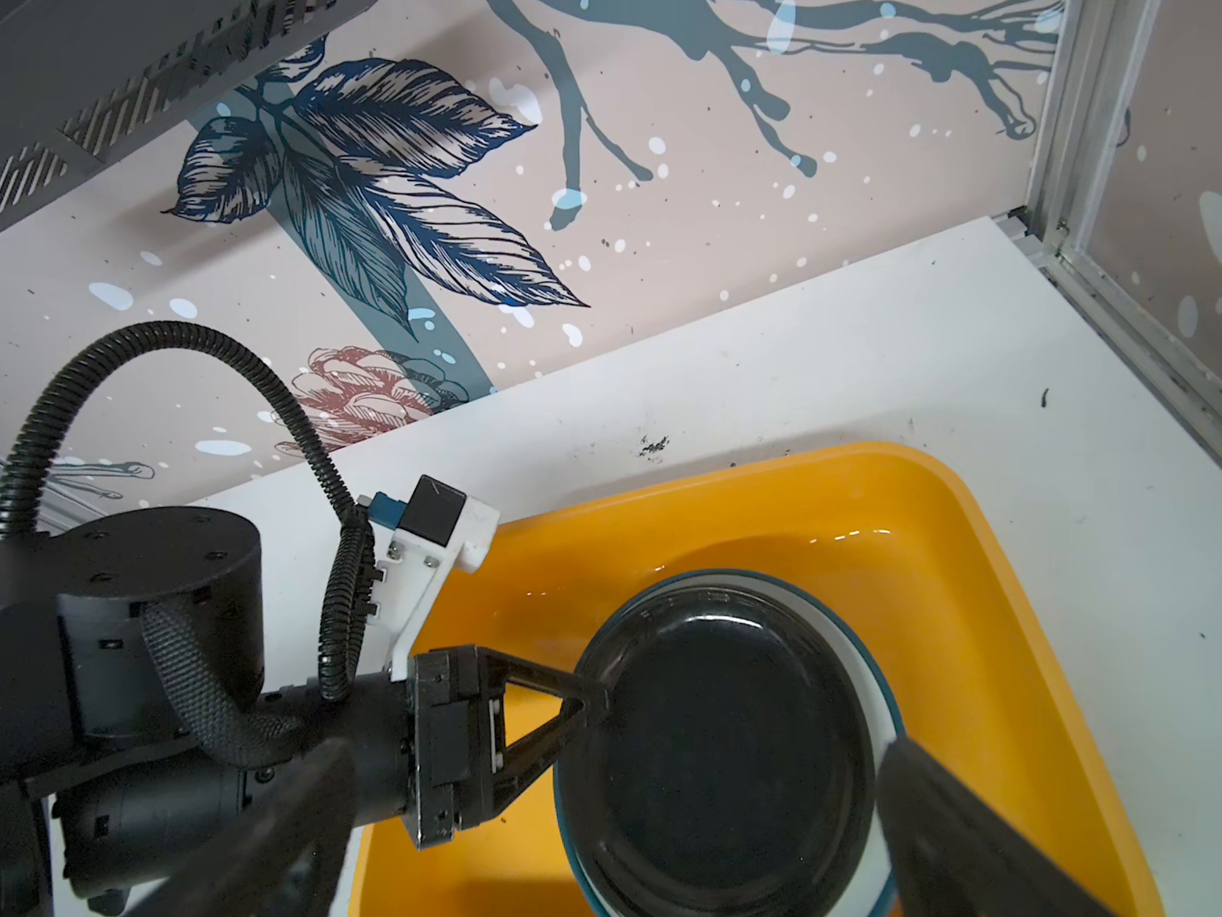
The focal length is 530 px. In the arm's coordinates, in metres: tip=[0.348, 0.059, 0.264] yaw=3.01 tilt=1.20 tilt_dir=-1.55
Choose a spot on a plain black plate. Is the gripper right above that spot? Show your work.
Plain black plate: at (723, 757)
Going straight down, the gripper lands at: (782, 874)
Gap right in the picture ≈ -0.020 m
Gap up in the picture ≈ 0.045 m
Picture right, in the arm's axes = (cos(yaw), sin(yaw)) = (cos(3.01), sin(3.01)) = (-0.991, 0.131)
Picture up, in the arm's axes = (-sin(yaw), cos(yaw)) = (-0.131, -0.991)
Move = gap right × picture right + gap up × picture up = -0.020 × (-0.991, 0.131) + 0.045 × (-0.131, -0.991) = (0.014, -0.047) m
Target = tip + move = (0.348, 0.059) + (0.014, -0.047) = (0.362, 0.012) m
Distance to move = √(0.014² + (-0.047)²) = 0.049 m
Lined up (within 0.02 m)? 0.049 ≥ 0.02, so no
